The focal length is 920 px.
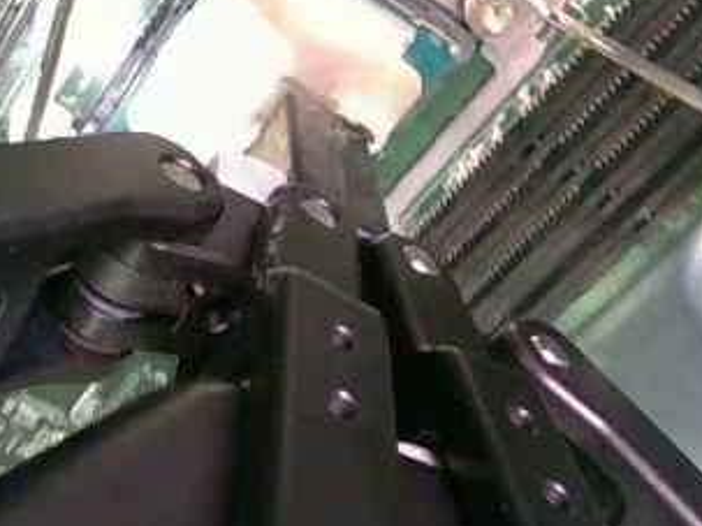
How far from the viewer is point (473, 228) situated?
0.194m

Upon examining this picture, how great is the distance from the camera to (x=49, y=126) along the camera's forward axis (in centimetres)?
17.1

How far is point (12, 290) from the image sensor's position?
0.306 feet

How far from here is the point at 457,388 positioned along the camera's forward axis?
0.328 feet

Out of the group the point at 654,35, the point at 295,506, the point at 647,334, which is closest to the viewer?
the point at 295,506

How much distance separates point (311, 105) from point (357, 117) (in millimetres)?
12

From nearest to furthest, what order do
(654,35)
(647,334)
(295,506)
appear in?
(295,506) < (654,35) < (647,334)

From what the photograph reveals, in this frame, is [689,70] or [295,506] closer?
[295,506]

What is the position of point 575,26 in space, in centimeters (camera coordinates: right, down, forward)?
(3.9, -4.1, 16.1)

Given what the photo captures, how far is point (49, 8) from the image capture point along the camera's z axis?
6.19 inches

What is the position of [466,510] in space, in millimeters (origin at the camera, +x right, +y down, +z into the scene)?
(11, 23, 90)

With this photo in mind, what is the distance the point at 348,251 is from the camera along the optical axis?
11.9 centimetres

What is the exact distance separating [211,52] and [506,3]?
0.052m

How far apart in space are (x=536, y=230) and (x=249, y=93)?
0.069 m

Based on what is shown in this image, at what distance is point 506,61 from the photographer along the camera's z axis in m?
0.173

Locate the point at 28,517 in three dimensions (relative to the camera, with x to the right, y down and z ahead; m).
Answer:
(-0.023, 0.018, 0.063)

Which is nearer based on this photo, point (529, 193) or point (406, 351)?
point (406, 351)

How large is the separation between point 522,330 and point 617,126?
0.239 feet

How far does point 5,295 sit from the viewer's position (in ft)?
0.304

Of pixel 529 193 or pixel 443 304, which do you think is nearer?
pixel 443 304

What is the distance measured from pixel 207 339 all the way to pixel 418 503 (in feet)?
0.113

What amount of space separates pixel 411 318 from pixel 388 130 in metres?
0.065

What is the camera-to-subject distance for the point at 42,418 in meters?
0.219
